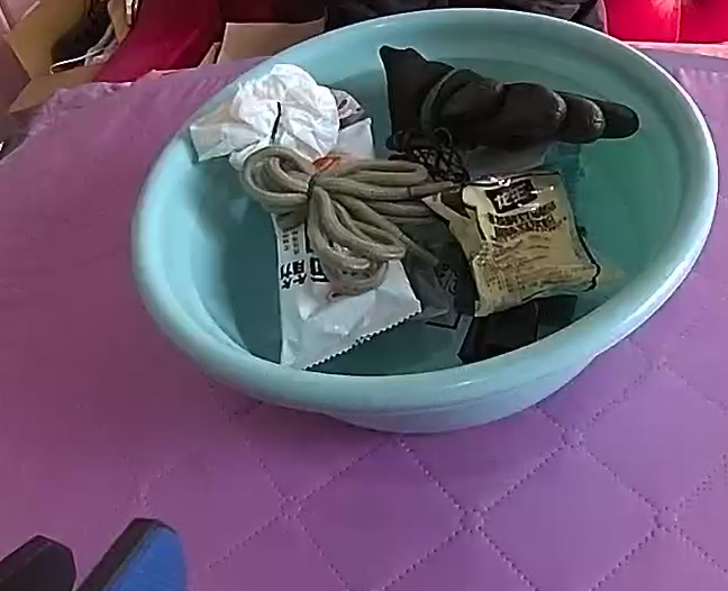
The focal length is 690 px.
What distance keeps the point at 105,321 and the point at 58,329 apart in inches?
1.39

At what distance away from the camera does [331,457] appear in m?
0.322

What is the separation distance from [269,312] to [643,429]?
199 millimetres

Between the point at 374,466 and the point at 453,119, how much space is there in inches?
7.06

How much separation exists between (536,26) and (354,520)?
0.282m

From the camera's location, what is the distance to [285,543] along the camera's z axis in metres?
0.298

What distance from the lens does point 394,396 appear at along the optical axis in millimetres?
222

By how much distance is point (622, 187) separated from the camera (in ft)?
1.123

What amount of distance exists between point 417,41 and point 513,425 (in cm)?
23.3

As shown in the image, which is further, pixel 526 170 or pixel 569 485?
pixel 526 170

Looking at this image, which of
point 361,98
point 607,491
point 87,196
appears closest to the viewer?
point 607,491

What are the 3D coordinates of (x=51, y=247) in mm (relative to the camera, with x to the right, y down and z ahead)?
(-229, -36, 466)

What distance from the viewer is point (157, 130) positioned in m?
0.534

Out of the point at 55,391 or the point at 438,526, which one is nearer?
the point at 438,526

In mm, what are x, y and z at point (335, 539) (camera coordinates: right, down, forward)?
(-15, 108, 294)

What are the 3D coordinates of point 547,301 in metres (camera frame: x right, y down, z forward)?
(0.086, 0.003, 0.318)

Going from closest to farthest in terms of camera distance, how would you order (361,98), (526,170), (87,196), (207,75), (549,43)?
(526,170) < (549,43) < (361,98) < (87,196) < (207,75)

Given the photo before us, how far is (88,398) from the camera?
374 mm

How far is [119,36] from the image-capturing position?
1155 mm

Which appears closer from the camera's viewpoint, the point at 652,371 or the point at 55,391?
the point at 652,371

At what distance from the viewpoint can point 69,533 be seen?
1.055 feet

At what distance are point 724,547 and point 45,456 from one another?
1.140ft

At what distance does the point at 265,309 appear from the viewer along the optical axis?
1.197 feet
